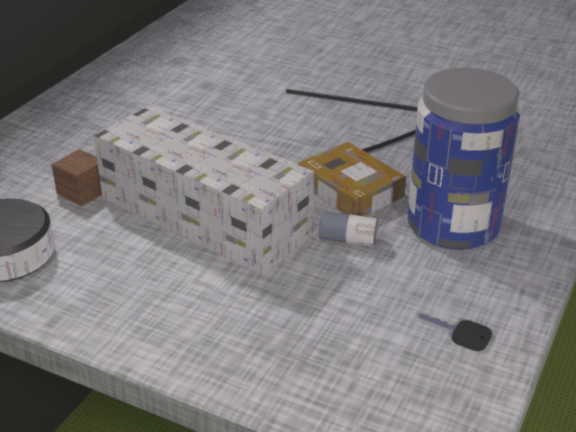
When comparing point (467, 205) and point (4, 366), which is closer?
point (467, 205)

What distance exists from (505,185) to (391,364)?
201 mm

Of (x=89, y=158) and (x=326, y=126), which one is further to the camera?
(x=326, y=126)

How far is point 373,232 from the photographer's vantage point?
0.788 m

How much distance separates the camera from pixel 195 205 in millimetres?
781

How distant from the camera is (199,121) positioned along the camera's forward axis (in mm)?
994

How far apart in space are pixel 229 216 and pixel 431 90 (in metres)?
0.200

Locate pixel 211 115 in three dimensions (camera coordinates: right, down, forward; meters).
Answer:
(-0.086, -0.113, 1.004)

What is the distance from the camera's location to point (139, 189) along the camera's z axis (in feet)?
2.696

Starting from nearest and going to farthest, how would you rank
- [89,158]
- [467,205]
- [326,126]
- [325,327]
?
1. [325,327]
2. [467,205]
3. [89,158]
4. [326,126]

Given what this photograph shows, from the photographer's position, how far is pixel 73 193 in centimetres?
85.3

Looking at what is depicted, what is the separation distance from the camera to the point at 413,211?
806mm

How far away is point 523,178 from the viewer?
2.944 ft

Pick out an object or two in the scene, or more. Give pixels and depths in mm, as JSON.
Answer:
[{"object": "jar", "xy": [463, 157], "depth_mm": 739}, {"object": "box", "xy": [207, 187], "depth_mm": 760}]

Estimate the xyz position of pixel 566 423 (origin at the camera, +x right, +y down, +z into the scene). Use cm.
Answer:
(44.6, 33.2, 142.6)

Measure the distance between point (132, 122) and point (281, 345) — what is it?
10.95 inches

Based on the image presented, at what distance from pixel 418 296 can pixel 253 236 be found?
0.484 ft

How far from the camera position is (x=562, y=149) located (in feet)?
3.095
